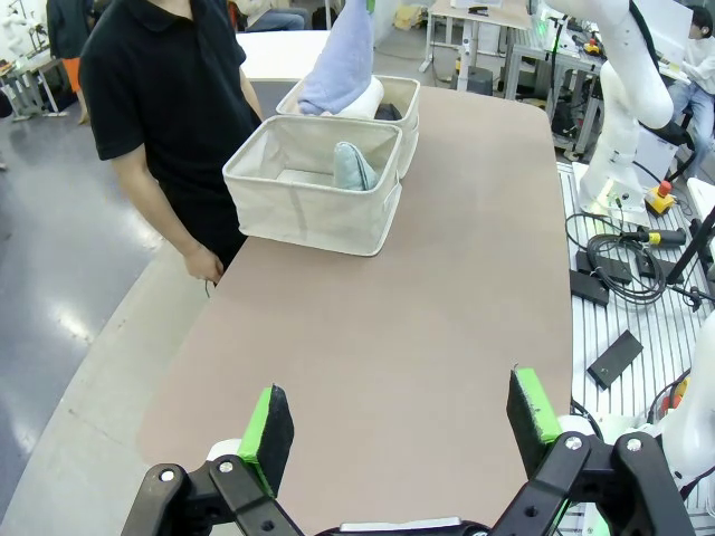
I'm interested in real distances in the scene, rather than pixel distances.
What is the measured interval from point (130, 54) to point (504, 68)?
2794mm

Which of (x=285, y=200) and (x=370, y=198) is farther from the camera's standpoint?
(x=285, y=200)

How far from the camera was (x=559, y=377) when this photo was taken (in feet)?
1.78

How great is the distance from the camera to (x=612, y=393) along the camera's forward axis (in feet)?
2.15

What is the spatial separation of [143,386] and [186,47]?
134.5 centimetres

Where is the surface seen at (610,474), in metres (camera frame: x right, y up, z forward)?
(0.064, -0.050, 0.078)

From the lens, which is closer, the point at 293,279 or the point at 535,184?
the point at 293,279

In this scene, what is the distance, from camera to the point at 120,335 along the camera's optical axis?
1.63 m

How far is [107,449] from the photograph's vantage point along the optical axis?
128.2 centimetres

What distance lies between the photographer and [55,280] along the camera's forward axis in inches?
73.35

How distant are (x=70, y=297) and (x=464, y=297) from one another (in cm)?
203.4

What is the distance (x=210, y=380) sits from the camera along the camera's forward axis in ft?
1.84

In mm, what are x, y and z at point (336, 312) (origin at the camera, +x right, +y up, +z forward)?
(-28, -61, 635)

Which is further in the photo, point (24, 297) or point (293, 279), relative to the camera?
point (24, 297)

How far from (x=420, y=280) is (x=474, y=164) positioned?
370 millimetres

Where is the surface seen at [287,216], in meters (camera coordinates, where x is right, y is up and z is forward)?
(-0.116, 0.098, 0.686)

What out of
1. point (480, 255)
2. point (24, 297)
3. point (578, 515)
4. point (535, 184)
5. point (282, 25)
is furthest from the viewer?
point (282, 25)

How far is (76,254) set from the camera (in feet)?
6.52

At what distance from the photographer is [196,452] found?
490 millimetres

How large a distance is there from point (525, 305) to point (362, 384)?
301 mm

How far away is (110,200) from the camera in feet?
7.46

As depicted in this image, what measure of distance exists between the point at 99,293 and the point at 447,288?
185.4 centimetres

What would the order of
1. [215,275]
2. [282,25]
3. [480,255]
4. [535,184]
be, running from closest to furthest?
1. [480,255]
2. [535,184]
3. [215,275]
4. [282,25]
